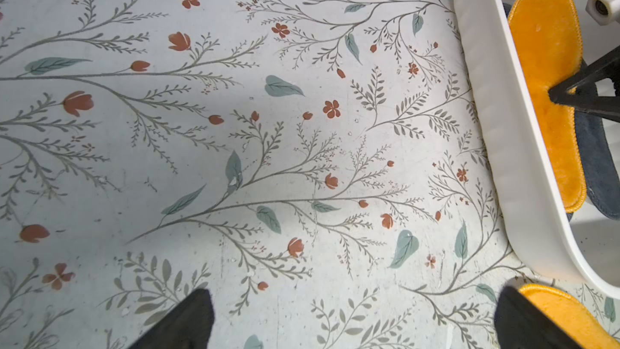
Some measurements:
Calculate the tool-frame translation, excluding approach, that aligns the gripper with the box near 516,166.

146 mm right and 50 mm down.

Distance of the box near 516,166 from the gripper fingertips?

221 mm.

